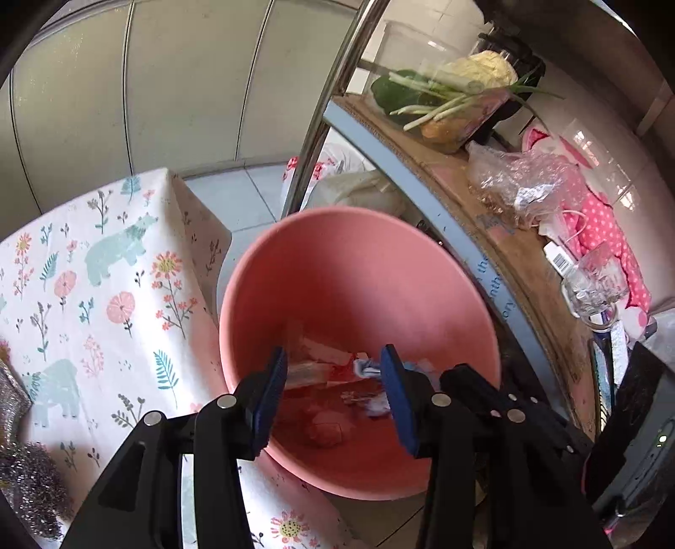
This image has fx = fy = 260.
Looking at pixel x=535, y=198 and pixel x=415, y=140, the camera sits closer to pixel x=535, y=198.
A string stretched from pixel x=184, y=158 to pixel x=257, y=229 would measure 37.4 cm.
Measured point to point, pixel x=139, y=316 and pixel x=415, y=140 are 36.8 cm apart.
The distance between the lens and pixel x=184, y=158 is 69.6 cm.
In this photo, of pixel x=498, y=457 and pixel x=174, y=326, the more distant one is pixel x=174, y=326.
